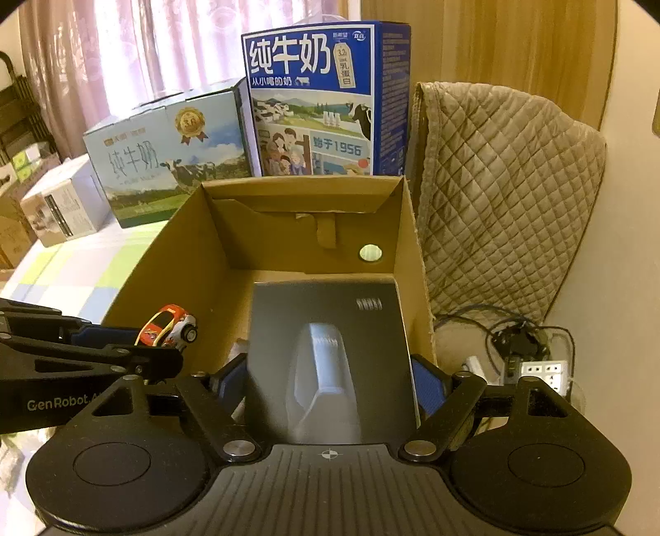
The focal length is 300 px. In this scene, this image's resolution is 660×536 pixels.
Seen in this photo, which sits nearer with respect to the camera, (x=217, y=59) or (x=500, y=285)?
(x=500, y=285)

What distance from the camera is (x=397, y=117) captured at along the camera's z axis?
0.358m

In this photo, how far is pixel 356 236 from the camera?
0.327 m

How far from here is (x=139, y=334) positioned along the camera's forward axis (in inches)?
6.57

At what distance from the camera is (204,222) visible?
31.1 cm

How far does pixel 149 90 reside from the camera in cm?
104.3

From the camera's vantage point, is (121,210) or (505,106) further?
(121,210)

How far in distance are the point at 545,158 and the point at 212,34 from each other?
130.4 cm

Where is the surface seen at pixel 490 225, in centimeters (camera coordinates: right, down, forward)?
(30.1, -11.2, 51.4)

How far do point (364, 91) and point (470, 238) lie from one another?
13.57 inches

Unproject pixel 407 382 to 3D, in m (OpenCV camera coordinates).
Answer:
(0.032, 0.039, 0.119)

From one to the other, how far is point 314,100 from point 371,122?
0.278 ft

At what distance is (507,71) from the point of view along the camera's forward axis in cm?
36.0

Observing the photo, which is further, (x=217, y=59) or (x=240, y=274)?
(x=217, y=59)

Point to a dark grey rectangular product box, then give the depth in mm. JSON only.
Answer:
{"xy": [330, 351], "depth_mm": 127}

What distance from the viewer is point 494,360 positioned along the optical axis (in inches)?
24.54

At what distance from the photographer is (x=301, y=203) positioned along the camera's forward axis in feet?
0.987

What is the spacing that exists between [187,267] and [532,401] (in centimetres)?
29.8
